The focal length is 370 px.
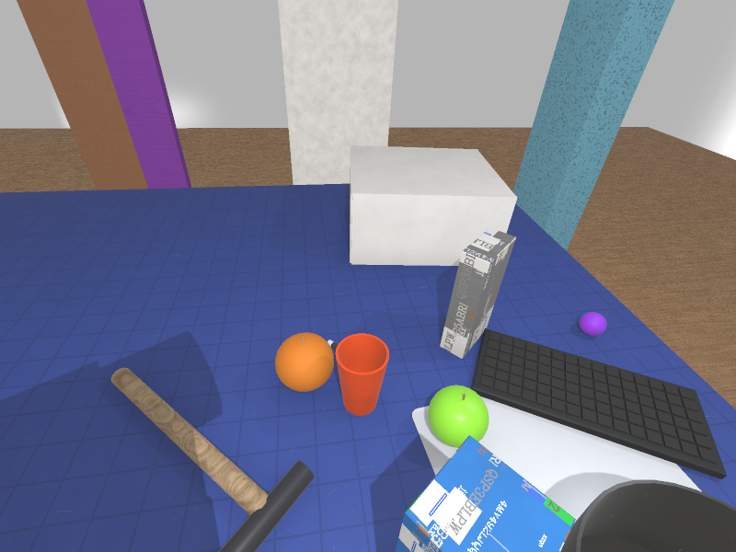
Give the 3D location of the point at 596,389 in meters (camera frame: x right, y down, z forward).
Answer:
(0.323, 0.160, 0.524)

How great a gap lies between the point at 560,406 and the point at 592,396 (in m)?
0.054

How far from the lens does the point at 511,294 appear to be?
0.714m

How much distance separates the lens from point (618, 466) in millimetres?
454

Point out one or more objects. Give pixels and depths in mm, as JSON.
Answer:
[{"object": "keyboard", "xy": [598, 400], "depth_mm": 510}, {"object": "box", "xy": [476, 290], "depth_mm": 503}, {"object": "ball", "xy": [592, 323], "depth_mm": 612}, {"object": "hammer", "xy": [221, 467], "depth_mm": 408}]

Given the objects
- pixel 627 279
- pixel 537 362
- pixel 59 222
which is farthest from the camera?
pixel 627 279

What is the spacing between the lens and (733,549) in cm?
32.4

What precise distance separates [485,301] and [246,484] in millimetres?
381

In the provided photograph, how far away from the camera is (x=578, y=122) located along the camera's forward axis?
1617 millimetres

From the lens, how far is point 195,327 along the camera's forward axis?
0.611 metres

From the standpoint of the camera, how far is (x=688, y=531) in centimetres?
34.5

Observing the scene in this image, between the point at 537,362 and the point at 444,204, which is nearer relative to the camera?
the point at 537,362

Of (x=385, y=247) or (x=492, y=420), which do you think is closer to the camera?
(x=492, y=420)

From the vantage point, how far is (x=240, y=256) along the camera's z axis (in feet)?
2.555

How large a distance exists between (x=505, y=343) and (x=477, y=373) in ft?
0.273

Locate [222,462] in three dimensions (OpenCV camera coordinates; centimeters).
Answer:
(-16.2, 20.7, 41.3)

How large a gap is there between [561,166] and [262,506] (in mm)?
1852

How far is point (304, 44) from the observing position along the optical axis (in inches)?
96.39
